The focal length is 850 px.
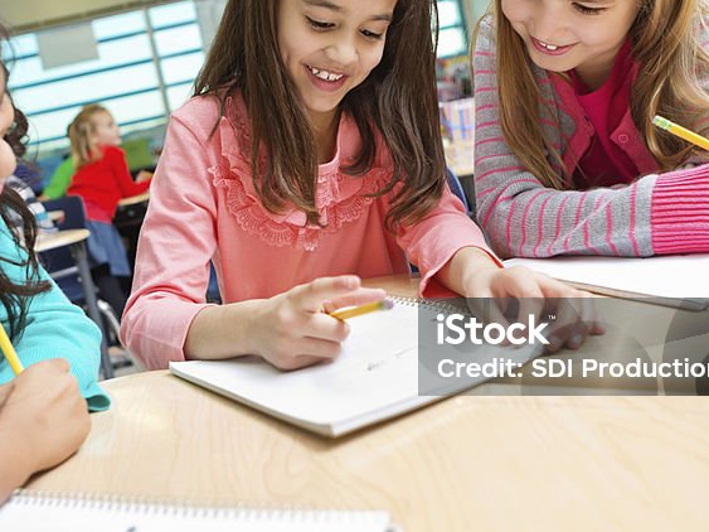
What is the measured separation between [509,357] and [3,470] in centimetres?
40

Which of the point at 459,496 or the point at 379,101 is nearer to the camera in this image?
the point at 459,496

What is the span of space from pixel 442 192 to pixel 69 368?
0.66m

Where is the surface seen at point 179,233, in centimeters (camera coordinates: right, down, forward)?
(-23, -4, 110)

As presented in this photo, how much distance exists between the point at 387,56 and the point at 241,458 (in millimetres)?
773

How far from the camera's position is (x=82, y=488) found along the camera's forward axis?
1.96ft

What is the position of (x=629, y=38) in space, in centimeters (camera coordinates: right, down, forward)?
(39, -33, 122)

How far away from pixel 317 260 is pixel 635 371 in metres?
0.67

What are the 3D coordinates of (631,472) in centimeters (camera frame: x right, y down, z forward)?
(16, 12, 51)

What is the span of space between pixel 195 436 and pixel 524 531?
29cm

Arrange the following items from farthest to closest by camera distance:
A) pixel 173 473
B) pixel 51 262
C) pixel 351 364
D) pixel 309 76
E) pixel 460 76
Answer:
pixel 460 76, pixel 51 262, pixel 309 76, pixel 351 364, pixel 173 473

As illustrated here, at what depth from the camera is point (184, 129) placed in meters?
1.16

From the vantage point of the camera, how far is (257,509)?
51cm

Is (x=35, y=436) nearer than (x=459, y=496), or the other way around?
(x=459, y=496)

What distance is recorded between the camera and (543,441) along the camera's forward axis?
569mm

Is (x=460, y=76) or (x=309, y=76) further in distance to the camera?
(x=460, y=76)

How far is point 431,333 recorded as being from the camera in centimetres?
80

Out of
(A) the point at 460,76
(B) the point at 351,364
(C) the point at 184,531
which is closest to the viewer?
(C) the point at 184,531

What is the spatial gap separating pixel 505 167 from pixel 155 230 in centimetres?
52

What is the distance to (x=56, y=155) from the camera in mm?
7711

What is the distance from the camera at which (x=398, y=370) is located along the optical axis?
71 cm

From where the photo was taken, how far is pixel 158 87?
7970 millimetres

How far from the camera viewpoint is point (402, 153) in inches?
48.5
